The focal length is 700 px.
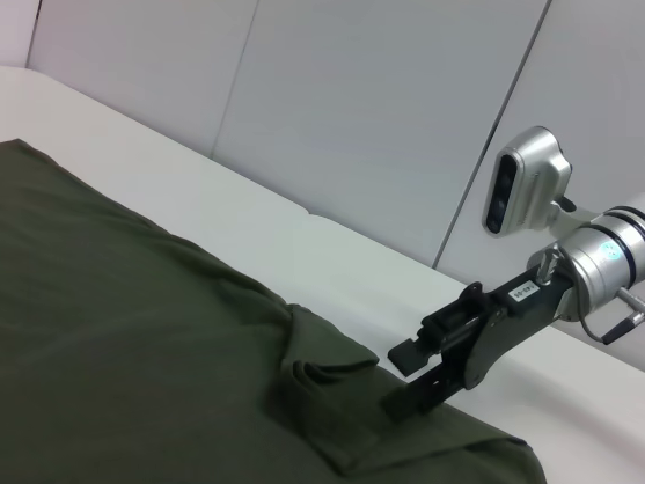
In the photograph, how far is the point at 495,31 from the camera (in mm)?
830

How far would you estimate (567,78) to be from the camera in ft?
2.64

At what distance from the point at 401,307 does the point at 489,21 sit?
0.36 metres

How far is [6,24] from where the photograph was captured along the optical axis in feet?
3.47

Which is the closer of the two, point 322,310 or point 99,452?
point 99,452

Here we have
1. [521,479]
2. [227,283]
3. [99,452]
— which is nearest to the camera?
[99,452]

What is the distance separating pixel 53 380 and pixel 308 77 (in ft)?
2.04

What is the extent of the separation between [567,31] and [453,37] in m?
0.13

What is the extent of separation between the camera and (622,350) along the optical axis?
825mm

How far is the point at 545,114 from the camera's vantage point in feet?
2.69

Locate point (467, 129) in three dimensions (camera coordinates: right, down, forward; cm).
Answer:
(17.5, -13.7, 86.1)

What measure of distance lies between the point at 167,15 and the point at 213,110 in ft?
0.50

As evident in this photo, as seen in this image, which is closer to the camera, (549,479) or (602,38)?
(549,479)

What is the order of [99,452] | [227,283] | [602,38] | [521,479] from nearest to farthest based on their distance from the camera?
[99,452] < [521,479] < [227,283] < [602,38]

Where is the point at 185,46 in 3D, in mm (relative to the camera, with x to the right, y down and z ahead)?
(-197, -282, 1015)

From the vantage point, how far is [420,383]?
1.667ft

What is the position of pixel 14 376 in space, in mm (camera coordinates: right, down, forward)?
(-178, 78, 408)

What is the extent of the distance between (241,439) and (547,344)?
46.0 cm

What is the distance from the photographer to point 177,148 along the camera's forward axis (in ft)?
3.30

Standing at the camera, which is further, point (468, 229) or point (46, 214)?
point (468, 229)

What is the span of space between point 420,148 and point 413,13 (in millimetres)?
165

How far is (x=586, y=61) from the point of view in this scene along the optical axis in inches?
31.31

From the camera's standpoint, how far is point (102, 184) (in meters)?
0.76
